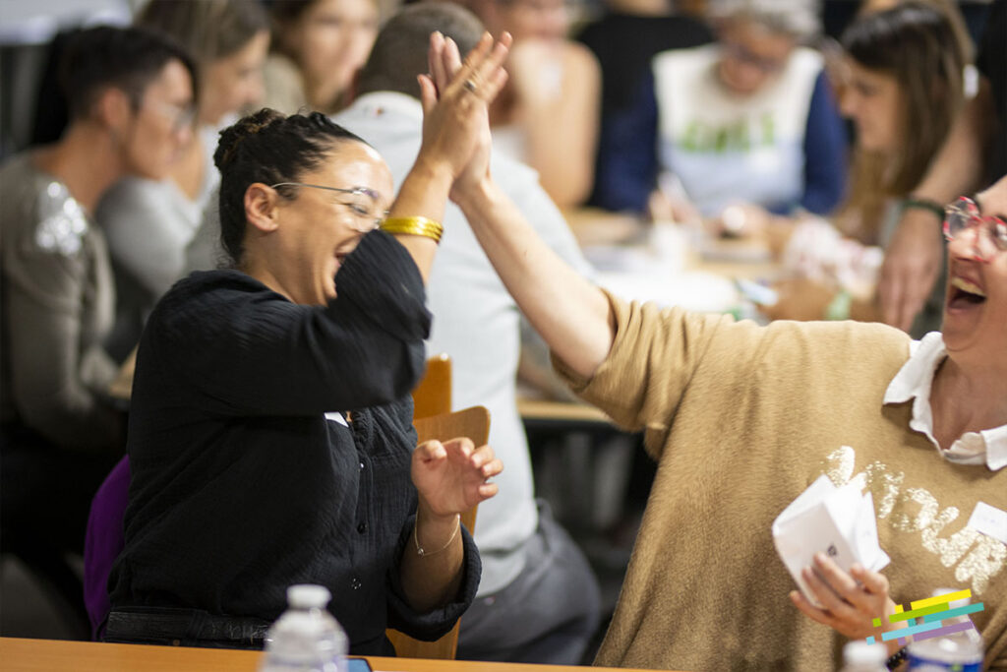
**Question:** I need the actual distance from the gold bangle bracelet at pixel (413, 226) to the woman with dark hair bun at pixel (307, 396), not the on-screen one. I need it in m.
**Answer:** 0.23

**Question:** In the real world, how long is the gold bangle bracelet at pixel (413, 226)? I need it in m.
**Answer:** 0.07

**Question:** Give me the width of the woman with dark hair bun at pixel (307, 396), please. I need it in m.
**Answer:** 0.45

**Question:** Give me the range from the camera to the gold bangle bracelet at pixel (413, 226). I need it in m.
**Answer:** 1.99

